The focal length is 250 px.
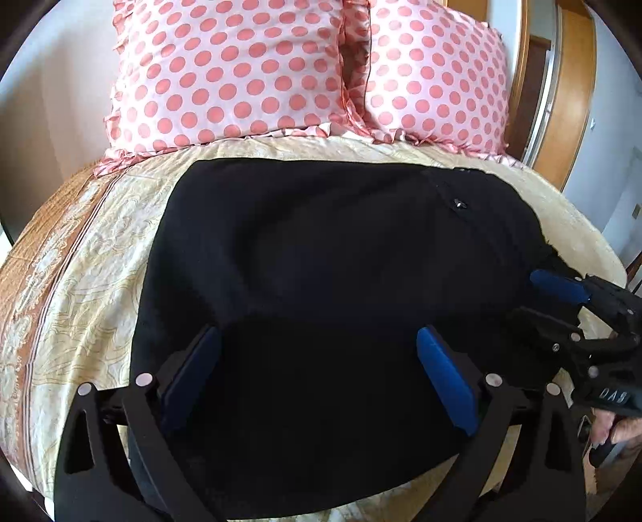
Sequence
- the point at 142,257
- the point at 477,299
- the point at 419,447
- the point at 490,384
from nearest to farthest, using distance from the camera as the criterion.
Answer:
1. the point at 490,384
2. the point at 419,447
3. the point at 477,299
4. the point at 142,257

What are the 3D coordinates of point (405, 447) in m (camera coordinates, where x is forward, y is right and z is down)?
(0.080, 0.037, 0.080)

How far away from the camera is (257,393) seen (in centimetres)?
9.4

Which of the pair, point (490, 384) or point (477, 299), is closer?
point (490, 384)

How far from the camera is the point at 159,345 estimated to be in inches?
3.87

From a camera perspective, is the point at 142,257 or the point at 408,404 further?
the point at 142,257

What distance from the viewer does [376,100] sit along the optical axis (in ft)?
1.272

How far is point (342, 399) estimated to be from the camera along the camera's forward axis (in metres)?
0.095

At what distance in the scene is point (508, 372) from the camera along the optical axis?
9.8 centimetres

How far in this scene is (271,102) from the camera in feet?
1.064

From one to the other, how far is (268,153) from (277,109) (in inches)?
4.00

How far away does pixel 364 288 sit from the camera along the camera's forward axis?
0.128 meters

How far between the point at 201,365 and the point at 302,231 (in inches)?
3.68

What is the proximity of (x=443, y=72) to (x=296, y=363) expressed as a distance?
518mm

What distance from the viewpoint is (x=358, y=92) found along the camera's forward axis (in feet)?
1.321

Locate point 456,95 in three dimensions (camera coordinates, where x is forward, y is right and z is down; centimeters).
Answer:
(34.4, 26.5, -32.5)

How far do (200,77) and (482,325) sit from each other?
45.8 cm
